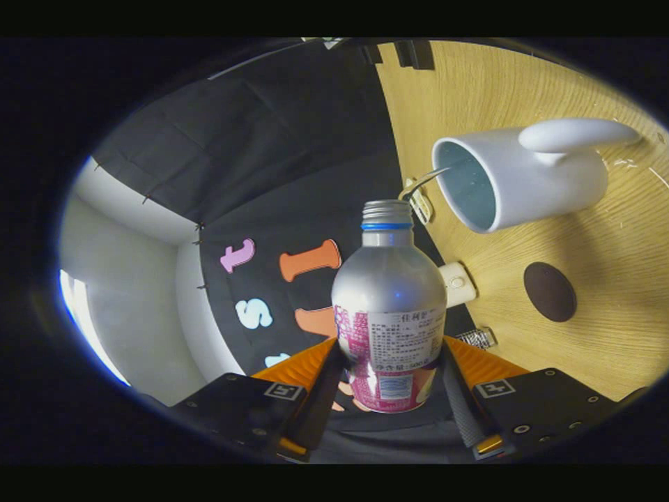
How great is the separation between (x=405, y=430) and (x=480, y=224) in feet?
3.696

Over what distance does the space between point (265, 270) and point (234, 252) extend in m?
0.249

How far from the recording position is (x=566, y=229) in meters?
0.094

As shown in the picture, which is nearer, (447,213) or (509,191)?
(509,191)

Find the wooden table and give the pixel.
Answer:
(627, 265)

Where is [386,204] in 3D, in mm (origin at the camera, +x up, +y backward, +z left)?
(26, -106, -24)

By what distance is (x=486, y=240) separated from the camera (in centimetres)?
25.1

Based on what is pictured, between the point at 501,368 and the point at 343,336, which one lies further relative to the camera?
the point at 343,336

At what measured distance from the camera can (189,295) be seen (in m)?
1.603

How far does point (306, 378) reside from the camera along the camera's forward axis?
0.090 metres

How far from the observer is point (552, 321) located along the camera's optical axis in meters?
0.138

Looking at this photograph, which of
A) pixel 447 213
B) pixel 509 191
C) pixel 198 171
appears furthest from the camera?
pixel 198 171

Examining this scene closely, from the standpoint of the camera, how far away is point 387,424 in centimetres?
71.5

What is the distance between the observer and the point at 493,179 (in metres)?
0.067

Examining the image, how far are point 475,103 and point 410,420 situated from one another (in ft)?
3.817

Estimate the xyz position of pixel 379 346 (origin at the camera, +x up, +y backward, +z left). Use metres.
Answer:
(-0.052, -0.098, -0.020)

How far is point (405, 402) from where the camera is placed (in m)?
0.102

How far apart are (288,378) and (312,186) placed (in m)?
0.995
